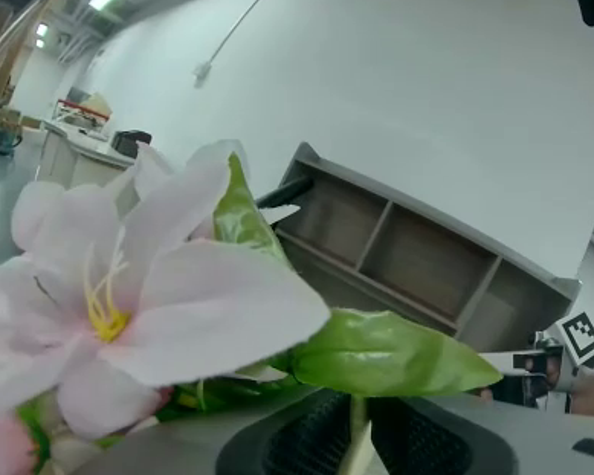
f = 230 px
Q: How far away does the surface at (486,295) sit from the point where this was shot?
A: Roughly 51.4 centimeters from the viewpoint.
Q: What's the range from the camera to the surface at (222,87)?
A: The depth is 114.3 centimeters.
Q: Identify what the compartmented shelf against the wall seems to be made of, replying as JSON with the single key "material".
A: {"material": "wood"}
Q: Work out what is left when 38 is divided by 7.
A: The remainder is 3.
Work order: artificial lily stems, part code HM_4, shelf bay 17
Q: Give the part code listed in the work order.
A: HM_4
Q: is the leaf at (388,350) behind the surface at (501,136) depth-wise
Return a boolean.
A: False
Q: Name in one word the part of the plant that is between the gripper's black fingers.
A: Stem
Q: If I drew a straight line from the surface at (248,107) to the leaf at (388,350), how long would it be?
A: Around 118.5 centimeters, point to point.
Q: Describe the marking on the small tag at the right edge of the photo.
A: A black and white square code pattern
